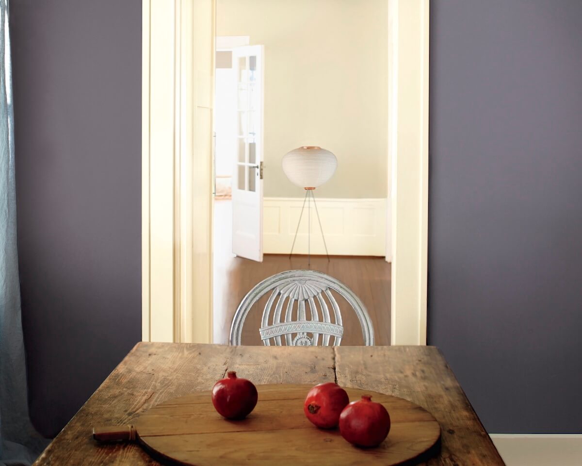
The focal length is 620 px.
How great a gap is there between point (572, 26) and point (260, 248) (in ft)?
15.4

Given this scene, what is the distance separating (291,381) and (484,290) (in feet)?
4.68

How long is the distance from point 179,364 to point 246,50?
5456mm

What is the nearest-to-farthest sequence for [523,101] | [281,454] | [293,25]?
[281,454] < [523,101] < [293,25]

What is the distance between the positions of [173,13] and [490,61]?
140 cm

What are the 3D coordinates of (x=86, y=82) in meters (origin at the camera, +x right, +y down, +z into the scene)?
(-0.92, -0.68, 2.82)

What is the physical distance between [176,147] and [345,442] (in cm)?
188

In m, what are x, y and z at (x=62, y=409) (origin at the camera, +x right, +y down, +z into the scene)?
(-1.08, 0.84, 2.96)

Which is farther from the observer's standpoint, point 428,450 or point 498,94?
point 498,94

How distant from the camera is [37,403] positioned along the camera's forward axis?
9.71ft

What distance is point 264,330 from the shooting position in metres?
2.12

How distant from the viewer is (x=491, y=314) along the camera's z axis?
9.18ft

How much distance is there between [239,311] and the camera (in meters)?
2.11

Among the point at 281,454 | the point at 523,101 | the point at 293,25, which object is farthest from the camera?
the point at 293,25

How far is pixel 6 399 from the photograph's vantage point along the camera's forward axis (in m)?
2.80

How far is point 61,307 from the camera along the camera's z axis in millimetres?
2914

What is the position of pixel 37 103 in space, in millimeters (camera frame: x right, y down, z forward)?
(-1148, -587, 2826)

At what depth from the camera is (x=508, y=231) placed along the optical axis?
9.04 ft

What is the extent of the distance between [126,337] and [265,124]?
4.91m

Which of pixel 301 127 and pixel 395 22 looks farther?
pixel 301 127

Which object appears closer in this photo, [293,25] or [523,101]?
[523,101]

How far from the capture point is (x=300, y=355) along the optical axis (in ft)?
6.18

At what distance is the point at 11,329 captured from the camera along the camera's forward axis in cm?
275
